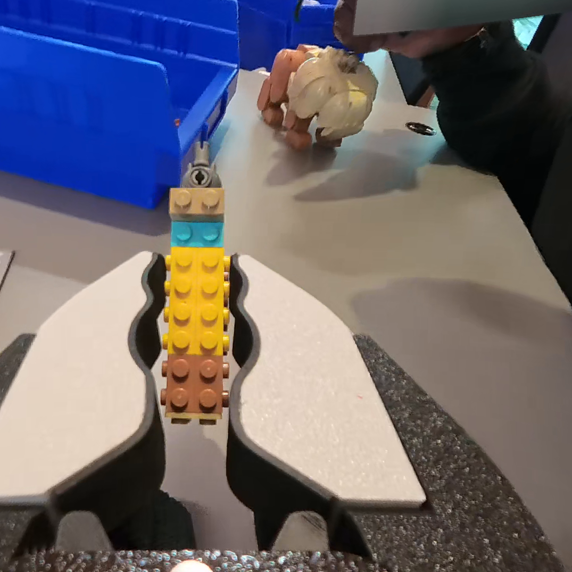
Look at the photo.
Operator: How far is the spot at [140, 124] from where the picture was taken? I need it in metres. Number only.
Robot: 0.249
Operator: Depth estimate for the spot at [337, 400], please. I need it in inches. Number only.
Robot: 3.2
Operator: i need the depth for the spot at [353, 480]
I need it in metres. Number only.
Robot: 0.067
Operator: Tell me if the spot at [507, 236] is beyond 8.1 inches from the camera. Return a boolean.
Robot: True
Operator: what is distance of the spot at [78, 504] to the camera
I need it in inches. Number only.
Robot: 2.3
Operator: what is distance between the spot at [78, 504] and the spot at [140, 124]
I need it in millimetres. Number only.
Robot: 239
